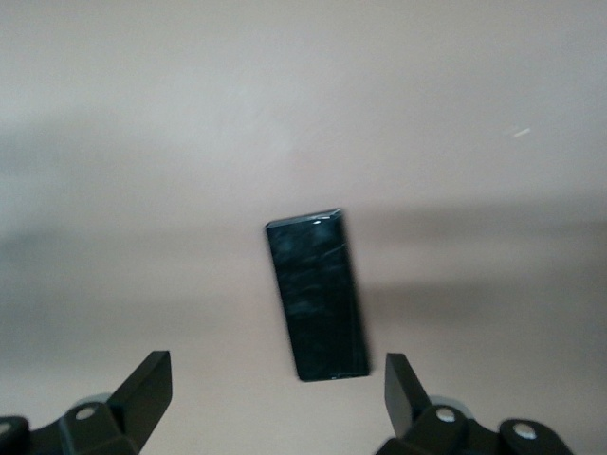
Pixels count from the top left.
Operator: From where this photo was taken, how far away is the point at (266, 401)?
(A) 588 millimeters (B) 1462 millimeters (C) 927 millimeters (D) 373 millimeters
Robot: D
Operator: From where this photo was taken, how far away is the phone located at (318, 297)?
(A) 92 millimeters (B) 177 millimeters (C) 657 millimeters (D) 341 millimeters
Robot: D
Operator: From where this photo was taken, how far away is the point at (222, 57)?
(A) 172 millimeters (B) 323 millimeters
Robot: B
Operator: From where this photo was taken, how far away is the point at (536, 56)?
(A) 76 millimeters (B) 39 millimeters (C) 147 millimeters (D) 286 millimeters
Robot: D
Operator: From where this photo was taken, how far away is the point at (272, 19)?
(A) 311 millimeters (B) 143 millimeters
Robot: A
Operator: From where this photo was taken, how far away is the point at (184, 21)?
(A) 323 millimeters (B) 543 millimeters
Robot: A
